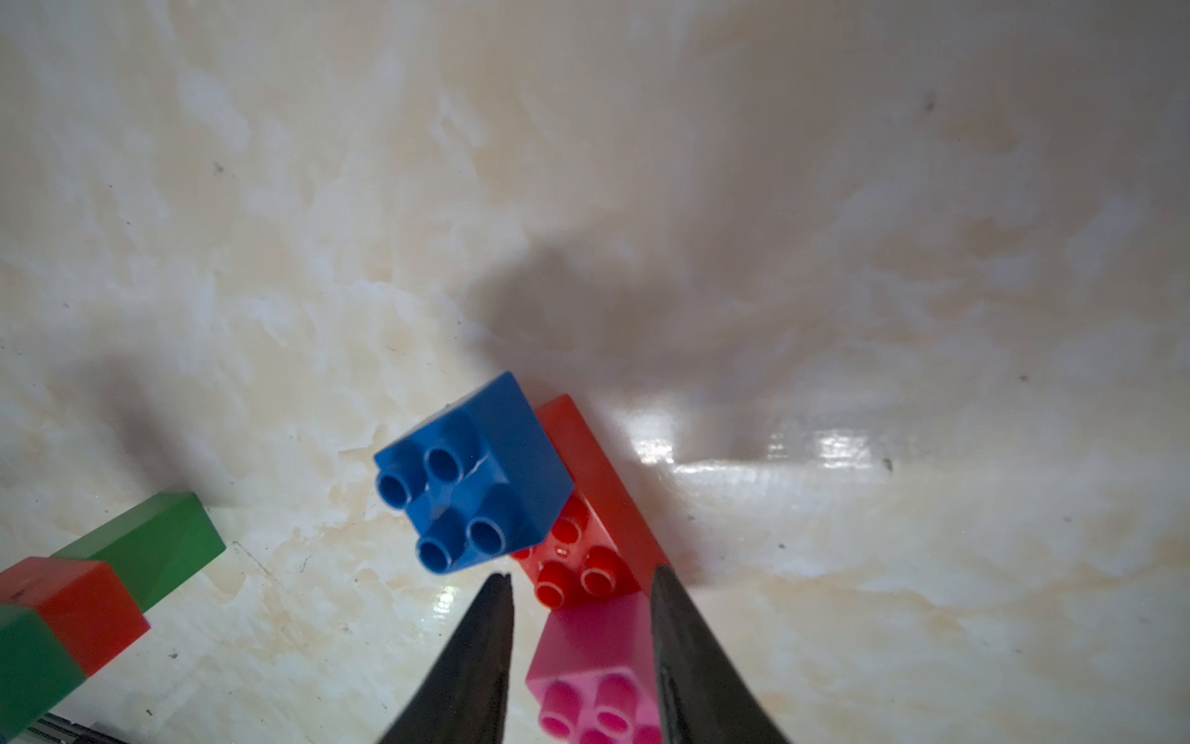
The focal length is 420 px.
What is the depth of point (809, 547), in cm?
11.5
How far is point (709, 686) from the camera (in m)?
0.063
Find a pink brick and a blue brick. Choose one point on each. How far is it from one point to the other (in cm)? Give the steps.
Pink brick: pixel (592, 680), depth ≈ 9.7 cm
Blue brick: pixel (477, 478), depth ≈ 9.0 cm
Gap in the image plane ≈ 5.2 cm
Depth gap = 9.7 − 9.0 = 0.7 cm
Distance = √(gap in the image plane² + depth gap²) = √(5.2² + 0.7²) = 5.2 cm
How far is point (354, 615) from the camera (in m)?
0.194
